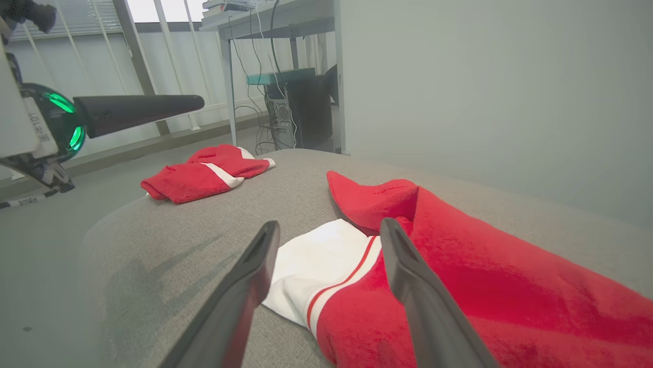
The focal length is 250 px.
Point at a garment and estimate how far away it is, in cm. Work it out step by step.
Position in the image: (221, 165)
Endpoints: (155, 199), (249, 153)
Apparent span = sqrt((249 - 155)^2 + (199 - 153)^2) = 105 px
True span: about 21.1 cm
Depth = focal length * true span / apparent span = 250 * 21.1 / 105 = 50.2 cm
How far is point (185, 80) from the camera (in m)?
2.110
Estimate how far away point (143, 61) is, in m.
1.911
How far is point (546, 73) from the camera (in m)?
0.489
